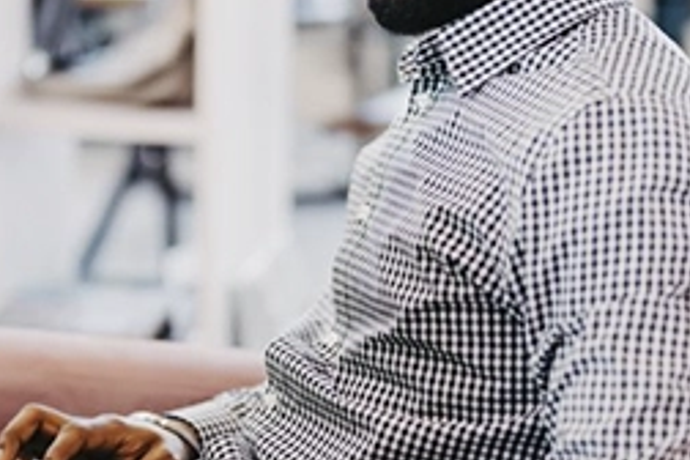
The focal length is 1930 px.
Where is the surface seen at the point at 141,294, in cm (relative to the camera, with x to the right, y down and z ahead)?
(-42, 13, 396)

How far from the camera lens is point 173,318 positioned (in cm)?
391

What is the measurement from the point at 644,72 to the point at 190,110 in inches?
72.9

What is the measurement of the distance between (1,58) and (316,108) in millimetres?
3521

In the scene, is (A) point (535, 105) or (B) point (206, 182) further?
(B) point (206, 182)

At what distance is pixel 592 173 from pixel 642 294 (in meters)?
0.10

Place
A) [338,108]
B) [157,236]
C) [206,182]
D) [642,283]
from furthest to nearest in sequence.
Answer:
[338,108]
[157,236]
[206,182]
[642,283]

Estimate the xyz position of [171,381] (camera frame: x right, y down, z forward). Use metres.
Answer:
(-0.17, 0.15, 1.86)

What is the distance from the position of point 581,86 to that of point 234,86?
1846mm

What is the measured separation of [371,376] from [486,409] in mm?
114

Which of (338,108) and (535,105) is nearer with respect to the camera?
(535,105)

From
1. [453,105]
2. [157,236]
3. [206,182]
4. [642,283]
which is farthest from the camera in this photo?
[157,236]

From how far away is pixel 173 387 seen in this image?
73.3 inches

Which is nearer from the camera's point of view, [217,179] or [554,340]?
[554,340]

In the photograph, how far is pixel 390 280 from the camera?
1.49m

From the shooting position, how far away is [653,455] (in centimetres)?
126

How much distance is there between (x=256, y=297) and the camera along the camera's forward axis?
11.1 ft

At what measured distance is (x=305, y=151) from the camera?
628 centimetres

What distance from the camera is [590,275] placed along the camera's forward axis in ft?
4.24

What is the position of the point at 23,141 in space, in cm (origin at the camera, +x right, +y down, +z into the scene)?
(-56, -15, 333)

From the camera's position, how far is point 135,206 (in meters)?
5.55

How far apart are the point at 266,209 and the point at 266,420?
6.00 feet

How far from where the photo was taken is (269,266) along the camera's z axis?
11.4 ft
